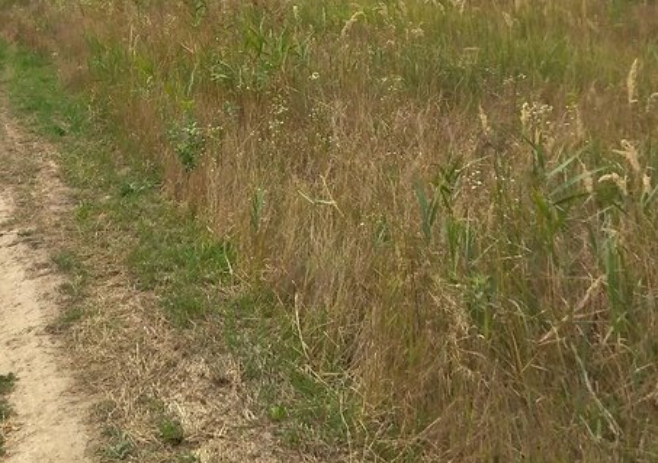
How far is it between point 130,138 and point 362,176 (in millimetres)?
3389

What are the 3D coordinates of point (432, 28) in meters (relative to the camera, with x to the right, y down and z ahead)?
(0.89, -1.79, 9.14)

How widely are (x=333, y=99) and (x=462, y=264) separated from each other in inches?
131

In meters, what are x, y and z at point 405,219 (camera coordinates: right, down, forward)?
(0.34, -0.06, 4.77)

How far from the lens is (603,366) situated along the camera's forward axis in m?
3.74

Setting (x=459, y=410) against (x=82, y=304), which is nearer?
(x=459, y=410)

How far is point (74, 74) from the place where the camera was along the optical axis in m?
11.4

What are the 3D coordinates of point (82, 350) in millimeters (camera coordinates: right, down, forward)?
(-1200, 581, 4948)

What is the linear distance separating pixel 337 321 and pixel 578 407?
47.1 inches

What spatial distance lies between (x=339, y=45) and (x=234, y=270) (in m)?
3.75

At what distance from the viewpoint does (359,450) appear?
3.77 metres

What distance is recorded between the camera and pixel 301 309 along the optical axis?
4.72 meters

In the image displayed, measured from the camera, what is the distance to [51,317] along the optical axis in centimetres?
537

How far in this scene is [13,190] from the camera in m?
7.90

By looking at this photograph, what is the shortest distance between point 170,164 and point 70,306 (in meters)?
1.94

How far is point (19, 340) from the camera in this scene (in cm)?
515

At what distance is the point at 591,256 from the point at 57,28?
478 inches

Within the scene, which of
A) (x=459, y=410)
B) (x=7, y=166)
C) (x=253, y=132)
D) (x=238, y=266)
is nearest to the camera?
(x=459, y=410)

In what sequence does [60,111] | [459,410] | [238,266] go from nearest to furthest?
[459,410], [238,266], [60,111]

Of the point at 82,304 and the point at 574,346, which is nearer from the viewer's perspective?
the point at 574,346

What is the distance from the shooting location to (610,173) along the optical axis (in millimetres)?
4269

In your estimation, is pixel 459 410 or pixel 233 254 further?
pixel 233 254

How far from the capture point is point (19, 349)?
5050mm
